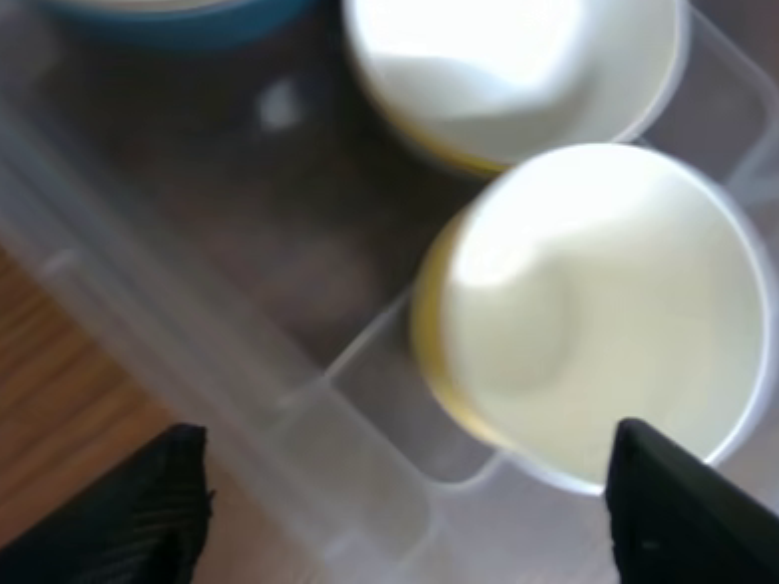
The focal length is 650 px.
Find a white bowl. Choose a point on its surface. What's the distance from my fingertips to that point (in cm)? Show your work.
Where the fingertips would meet: at (385, 455), depth ≈ 9.5 cm
White bowl: at (519, 6), depth ≈ 26.1 cm
Ahead = object depth − fingertip depth = 26.1 − 9.5 = 16.6 cm
Right of the fingertips ≈ 5.2 cm
Down from the fingertips ≈ -12.3 cm
Straight-line distance = √(ahead² + right² + down²) = √(16.6² + 5.2² + (-12.3)²) = 21.3 cm
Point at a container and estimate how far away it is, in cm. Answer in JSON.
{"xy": [200, 192], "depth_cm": 27.0}
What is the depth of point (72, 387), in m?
0.25
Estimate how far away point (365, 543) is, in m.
0.26
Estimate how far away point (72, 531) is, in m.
0.06
